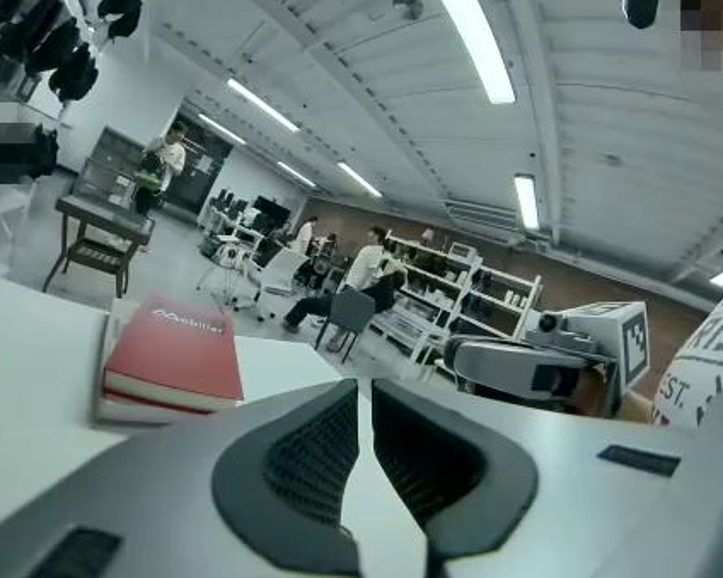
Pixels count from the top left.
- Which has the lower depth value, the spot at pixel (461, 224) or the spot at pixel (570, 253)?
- The spot at pixel (570, 253).
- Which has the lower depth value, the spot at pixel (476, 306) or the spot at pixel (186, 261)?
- The spot at pixel (186, 261).
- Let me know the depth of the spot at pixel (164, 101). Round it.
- 302cm.
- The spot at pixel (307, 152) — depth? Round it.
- 422cm.
